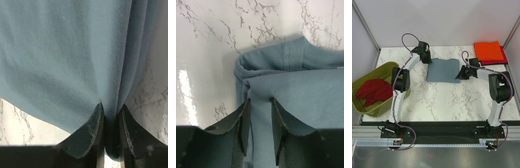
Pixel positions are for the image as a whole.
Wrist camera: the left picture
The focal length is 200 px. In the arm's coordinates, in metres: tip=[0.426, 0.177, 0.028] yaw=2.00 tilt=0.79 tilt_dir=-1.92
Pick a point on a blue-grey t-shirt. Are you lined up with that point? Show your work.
Blue-grey t-shirt: pixel (54, 33)
Going straight down, the gripper lands at: (123, 101)
Error right in the image ~ -0.069 m
Error up in the image ~ 0.049 m
Image right, in the arm's axes = (cos(yaw), sin(yaw)) = (cos(2.00), sin(2.00)) = (-0.416, 0.909)
Image up, in the arm's axes = (-sin(yaw), cos(yaw)) = (-0.909, -0.416)
Move = error right * image right + error up * image up = -0.069 * (-0.416, 0.909) + 0.049 * (-0.909, -0.416) = (-0.016, -0.083) m
Goal = tip + move = (0.426, 0.177) + (-0.016, -0.083) = (0.410, 0.094) m
Distance to move = sqrt((-0.016)**2 + (-0.083)**2) = 0.085 m
Lined up (within 0.02 m)? 0.085 >= 0.02, so no
